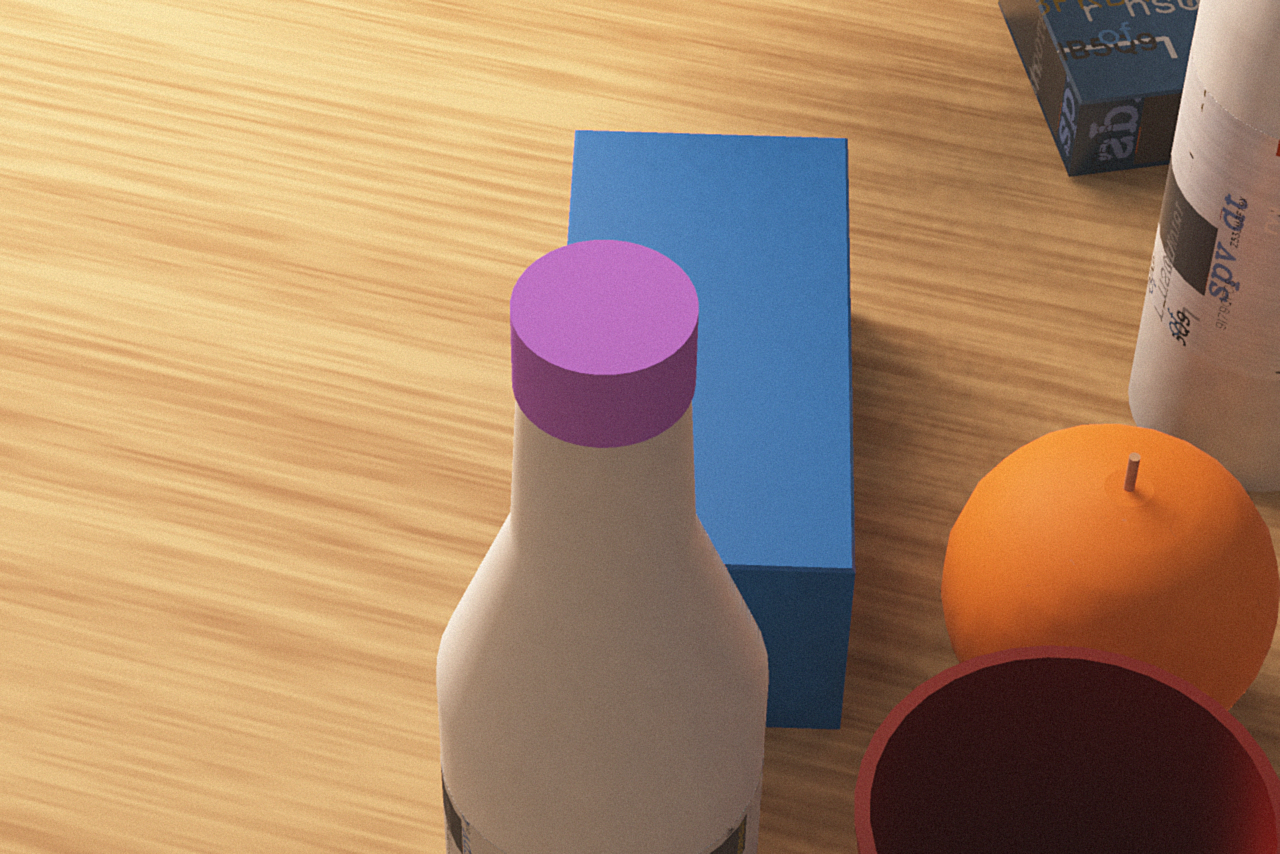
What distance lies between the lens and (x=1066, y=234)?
33.15 inches

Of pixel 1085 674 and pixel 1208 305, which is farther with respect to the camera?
pixel 1208 305

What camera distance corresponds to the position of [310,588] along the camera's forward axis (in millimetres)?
757

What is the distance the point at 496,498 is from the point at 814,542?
0.113m

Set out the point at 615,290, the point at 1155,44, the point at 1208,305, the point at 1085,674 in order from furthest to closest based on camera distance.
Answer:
the point at 1155,44
the point at 1208,305
the point at 1085,674
the point at 615,290

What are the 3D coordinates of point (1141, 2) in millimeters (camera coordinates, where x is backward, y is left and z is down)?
(-864, -138, -117)

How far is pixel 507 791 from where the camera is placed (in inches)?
21.76

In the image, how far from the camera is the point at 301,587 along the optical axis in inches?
29.80

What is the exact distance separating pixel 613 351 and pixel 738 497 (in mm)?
212

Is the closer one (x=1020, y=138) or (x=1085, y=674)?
(x=1085, y=674)

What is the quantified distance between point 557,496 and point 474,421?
0.283 meters

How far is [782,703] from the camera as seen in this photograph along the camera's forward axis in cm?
72.3

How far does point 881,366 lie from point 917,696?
0.665 ft

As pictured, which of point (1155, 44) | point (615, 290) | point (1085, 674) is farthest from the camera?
point (1155, 44)

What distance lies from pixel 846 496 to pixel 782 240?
0.082 metres

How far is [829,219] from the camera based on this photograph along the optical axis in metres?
0.761

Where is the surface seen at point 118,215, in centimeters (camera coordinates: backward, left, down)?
(-84.3, 14.0, -5.7)

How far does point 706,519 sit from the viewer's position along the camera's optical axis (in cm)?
69.6

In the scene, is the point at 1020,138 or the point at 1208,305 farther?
the point at 1020,138

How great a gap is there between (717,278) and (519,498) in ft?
0.760

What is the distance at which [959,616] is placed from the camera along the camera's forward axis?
0.702m

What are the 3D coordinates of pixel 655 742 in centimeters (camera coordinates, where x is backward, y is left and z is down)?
(-54.3, -0.3, 5.4)

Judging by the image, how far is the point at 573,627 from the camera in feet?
1.742
